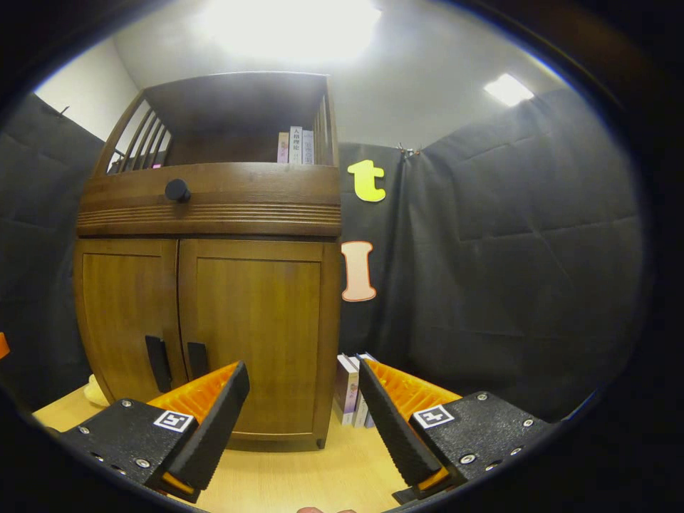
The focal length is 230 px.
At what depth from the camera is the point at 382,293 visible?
1055 millimetres

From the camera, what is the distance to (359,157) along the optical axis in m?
1.169

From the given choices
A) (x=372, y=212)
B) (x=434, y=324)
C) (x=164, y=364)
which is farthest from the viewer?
(x=372, y=212)

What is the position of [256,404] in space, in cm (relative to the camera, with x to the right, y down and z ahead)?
(-15.2, 32.9, 33.6)

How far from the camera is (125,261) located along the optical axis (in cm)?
27.7

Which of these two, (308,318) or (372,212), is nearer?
(308,318)

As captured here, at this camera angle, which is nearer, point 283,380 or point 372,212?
point 283,380

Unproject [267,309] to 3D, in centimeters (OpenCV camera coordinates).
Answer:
(-11.9, 9.9, 34.9)

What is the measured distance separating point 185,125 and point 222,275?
0.703 meters

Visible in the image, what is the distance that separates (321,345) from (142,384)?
39.5 centimetres

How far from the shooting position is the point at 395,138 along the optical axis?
1235mm

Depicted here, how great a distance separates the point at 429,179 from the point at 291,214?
33.94 inches

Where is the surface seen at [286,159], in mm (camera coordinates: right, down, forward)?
(-150, -322, 601)

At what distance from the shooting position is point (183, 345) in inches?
11.82

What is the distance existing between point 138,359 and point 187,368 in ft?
0.378

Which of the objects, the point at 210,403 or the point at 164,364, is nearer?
the point at 210,403

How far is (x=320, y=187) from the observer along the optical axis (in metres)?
0.381

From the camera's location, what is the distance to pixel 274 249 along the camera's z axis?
357 millimetres

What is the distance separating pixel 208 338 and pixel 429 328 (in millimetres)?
766

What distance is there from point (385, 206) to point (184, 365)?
1101 millimetres

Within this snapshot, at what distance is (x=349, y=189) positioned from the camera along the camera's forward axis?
1.107 metres

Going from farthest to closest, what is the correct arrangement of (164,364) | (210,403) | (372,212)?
(372,212) > (164,364) > (210,403)

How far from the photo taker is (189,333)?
30.7 cm
